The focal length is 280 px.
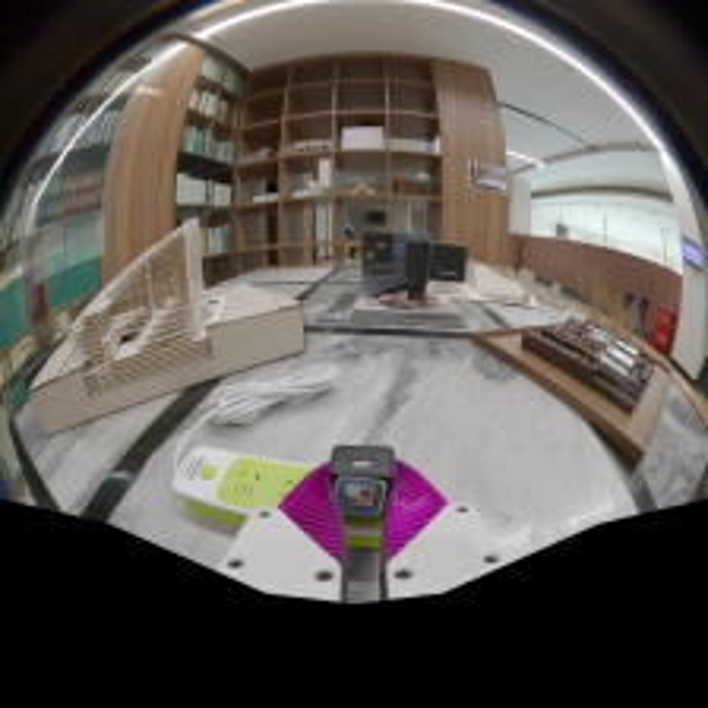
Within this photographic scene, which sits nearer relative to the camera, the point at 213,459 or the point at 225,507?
the point at 225,507

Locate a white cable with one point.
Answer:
(273, 393)

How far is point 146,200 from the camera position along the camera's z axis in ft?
4.054

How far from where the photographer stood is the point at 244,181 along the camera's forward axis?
262.7cm

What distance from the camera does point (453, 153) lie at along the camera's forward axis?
2085 millimetres

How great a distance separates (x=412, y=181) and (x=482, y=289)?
7.578 feet

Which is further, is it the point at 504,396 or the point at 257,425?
the point at 504,396

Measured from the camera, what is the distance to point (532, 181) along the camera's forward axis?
495.9cm

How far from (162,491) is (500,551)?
0.278 meters

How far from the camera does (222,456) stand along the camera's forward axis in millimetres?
216

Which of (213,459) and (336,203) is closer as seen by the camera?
(213,459)

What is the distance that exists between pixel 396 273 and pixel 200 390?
64.5cm

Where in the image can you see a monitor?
[402,260]

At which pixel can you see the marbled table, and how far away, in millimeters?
[475,428], 296 millimeters

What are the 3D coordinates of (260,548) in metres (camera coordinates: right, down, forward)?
(-0.031, 0.065, 0.070)

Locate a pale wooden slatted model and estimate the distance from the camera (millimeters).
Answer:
(143, 317), 372 millimeters

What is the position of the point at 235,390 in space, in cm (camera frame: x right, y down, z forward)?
(-14.3, 4.5, 31.0)

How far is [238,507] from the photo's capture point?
6.70 inches

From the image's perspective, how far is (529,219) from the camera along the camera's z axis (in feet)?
18.020

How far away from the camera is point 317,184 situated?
2.593m

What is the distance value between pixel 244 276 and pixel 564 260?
20.759 ft
